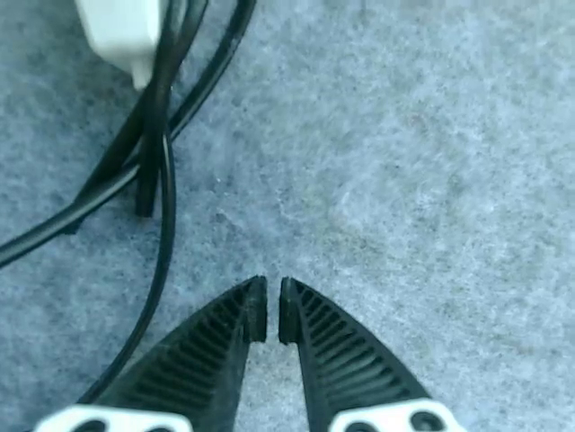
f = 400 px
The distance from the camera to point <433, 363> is 0.138 metres.
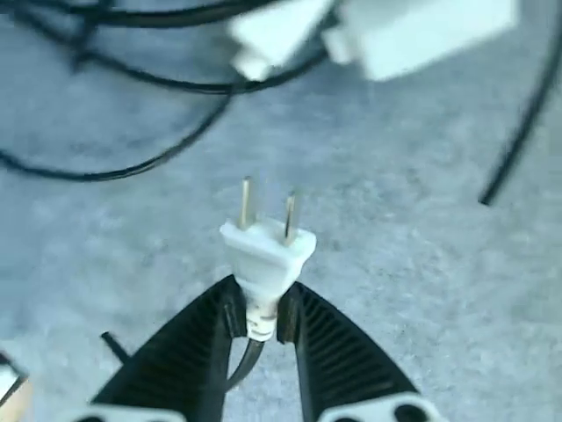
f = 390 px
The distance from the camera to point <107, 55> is 0.151 metres.
